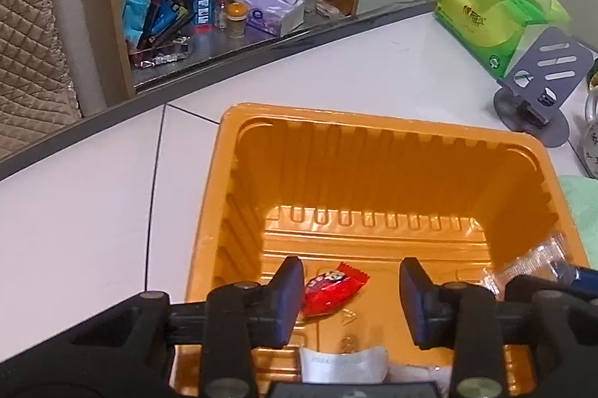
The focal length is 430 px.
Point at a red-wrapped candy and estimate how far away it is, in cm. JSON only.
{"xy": [328, 290], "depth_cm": 23.3}
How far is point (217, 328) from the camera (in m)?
0.080
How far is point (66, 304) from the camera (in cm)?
20.9
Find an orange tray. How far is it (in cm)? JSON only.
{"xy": [324, 188], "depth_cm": 28.2}
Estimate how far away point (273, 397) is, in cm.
5.8
